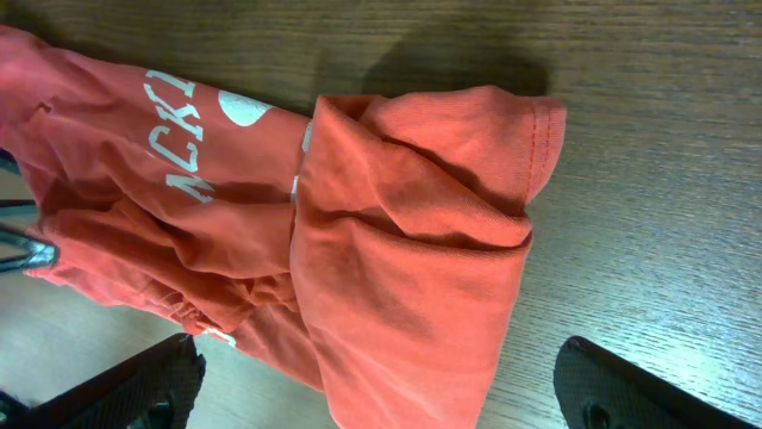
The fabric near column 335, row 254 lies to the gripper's left.
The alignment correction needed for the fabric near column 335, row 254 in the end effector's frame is 2.1 cm left and 2.5 cm down.
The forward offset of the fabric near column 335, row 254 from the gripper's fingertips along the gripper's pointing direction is 9.1 cm.
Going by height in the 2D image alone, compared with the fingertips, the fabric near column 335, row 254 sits higher.
